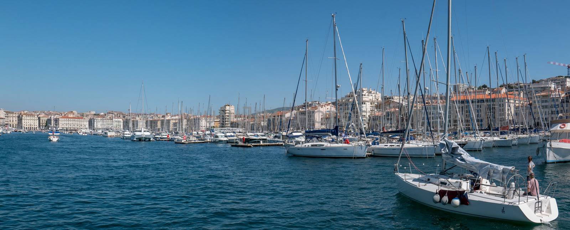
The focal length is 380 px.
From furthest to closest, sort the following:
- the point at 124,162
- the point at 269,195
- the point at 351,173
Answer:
the point at 124,162, the point at 351,173, the point at 269,195

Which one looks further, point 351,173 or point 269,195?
point 351,173

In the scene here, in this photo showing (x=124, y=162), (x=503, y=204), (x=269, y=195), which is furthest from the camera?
(x=124, y=162)

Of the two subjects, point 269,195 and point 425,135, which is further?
point 425,135

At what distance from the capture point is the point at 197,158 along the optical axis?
37.7m

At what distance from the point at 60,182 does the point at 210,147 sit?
1359 inches

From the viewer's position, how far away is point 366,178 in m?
22.6

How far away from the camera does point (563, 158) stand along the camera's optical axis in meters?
27.7

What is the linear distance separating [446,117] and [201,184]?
1356cm

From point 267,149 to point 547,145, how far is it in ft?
105

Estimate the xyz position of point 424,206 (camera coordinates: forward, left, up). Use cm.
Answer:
(1484, -548, -359)

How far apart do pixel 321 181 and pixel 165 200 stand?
350 inches

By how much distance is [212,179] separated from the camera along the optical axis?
23.5 meters

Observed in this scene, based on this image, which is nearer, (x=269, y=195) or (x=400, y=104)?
(x=269, y=195)

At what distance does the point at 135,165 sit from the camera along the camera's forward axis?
31453 mm

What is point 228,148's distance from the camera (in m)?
52.7

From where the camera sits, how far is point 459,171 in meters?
17.8

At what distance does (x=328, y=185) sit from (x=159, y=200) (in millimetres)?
8859

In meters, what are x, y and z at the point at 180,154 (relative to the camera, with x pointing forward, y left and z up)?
(42.53, 11.72, -4.47)

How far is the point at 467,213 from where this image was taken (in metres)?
12.9

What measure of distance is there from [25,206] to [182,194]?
641 cm

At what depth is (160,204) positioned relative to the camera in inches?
643

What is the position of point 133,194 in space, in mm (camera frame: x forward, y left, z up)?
(18656, 7463, -3912)
